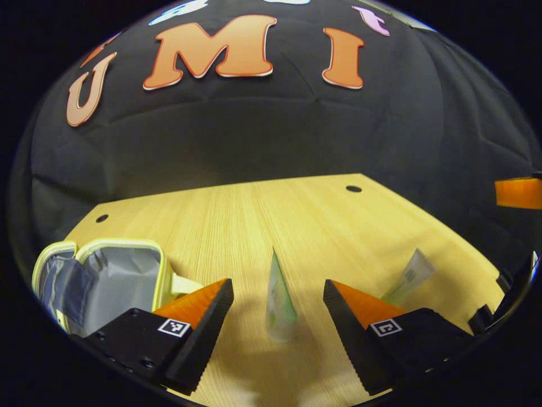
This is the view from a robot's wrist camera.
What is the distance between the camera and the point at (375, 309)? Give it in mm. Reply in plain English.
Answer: I'd say 80 millimeters.
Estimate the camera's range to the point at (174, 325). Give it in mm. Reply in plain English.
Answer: 61 millimeters from the camera.
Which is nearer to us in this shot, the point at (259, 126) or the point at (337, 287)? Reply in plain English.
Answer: The nearer one is the point at (337, 287).
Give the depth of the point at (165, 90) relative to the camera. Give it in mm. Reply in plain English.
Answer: 399 millimeters from the camera.
